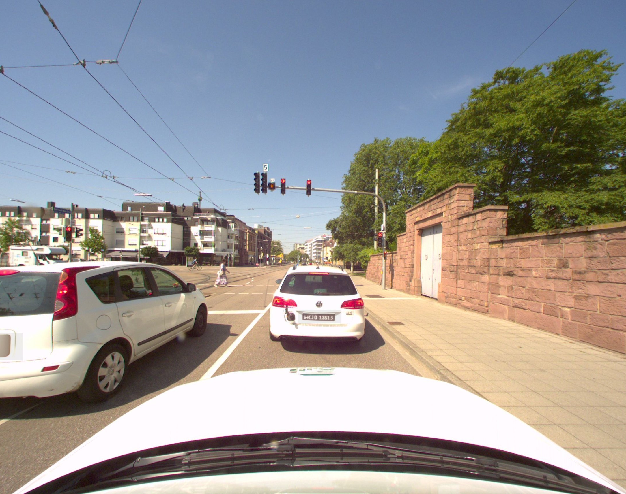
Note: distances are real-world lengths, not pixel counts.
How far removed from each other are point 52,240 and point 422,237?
80.4m

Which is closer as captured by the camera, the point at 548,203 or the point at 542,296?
the point at 542,296

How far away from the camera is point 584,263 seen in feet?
15.9

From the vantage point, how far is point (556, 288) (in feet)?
17.6

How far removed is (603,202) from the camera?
11326 mm

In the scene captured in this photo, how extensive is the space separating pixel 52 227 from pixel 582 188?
85.8 metres

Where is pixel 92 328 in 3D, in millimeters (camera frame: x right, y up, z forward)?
(-2329, -851, 2876)

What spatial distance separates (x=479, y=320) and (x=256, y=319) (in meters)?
5.37

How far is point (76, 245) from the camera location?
61.4 metres

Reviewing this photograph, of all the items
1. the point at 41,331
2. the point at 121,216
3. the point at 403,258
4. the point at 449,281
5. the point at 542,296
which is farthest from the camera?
the point at 121,216

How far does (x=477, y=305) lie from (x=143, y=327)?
313 inches

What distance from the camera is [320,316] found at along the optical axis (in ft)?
15.2

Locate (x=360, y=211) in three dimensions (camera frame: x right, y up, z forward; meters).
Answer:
(4.28, 3.16, 25.74)

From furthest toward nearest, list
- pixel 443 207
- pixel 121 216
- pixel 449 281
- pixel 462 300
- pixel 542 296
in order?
1. pixel 121 216
2. pixel 443 207
3. pixel 449 281
4. pixel 462 300
5. pixel 542 296

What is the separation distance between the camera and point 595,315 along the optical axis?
4.60 meters

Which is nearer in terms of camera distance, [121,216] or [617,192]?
[617,192]

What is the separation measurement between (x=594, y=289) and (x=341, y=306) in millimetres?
4148

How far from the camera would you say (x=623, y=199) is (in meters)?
10.6

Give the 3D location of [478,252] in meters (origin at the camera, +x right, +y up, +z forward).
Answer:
(4.56, -0.17, 7.80)

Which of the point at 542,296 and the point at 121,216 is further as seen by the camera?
the point at 121,216

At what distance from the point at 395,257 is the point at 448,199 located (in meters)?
6.34

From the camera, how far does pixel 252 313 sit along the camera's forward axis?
25.9 feet

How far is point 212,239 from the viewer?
69.9 metres
